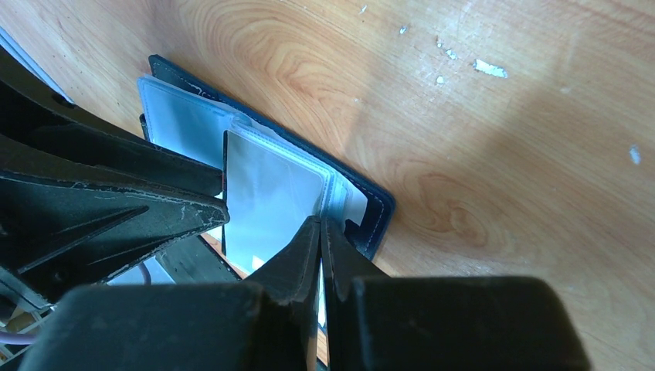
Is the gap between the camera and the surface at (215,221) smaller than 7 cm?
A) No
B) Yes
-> A) No
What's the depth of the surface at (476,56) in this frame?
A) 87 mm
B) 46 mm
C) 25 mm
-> A) 87 mm
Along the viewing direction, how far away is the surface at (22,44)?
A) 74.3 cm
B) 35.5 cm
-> B) 35.5 cm
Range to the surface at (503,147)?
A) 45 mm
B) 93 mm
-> B) 93 mm
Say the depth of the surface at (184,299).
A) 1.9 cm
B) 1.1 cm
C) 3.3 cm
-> C) 3.3 cm
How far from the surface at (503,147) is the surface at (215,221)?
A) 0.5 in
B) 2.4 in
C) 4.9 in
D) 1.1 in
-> C) 4.9 in
